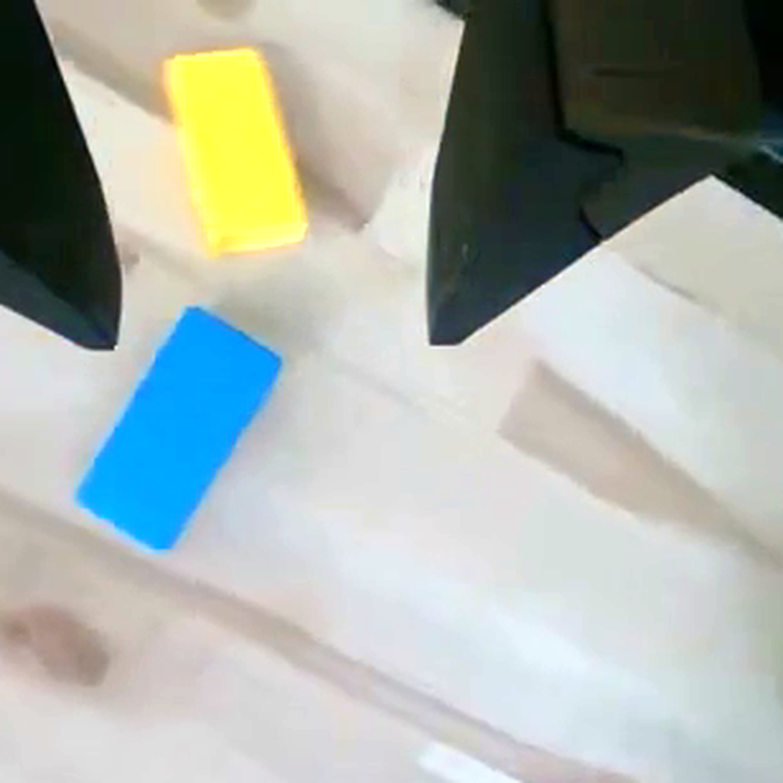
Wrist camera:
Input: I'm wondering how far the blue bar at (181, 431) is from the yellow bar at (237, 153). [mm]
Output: 89 millimeters
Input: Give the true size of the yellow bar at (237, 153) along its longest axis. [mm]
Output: 63 millimeters
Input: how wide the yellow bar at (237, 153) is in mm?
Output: 33 millimeters
